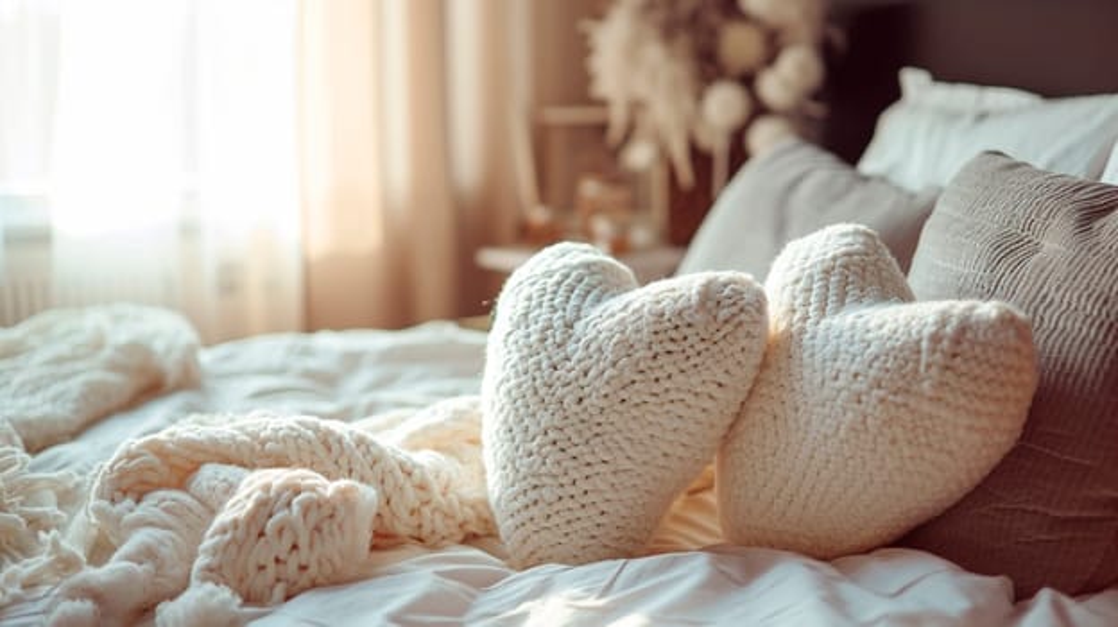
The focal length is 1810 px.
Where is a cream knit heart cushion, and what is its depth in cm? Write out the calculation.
Location: (868, 403)
Opposite edges: (753, 543), (946, 303)
Size in the image = sqrt((946 - 753)^2 + (543 - 303)^2) = 308 px
True size ≈ 32.3 cm
Depth = focal length * true size / size in the image = 1810 * 32.3 / 308 = 189.8 cm
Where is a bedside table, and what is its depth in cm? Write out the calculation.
Location: (635, 260)
Opposite edges: (473, 257), (678, 262)
Size in the image = sqrt((678 - 473)^2 + (262 - 257)^2) = 205 px
True size ≈ 39.9 cm
Depth = focal length * true size / size in the image = 1810 * 39.9 / 205 = 352.3 cm
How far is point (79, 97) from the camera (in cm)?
345.0
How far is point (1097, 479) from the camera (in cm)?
186.3
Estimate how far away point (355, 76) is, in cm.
374.4
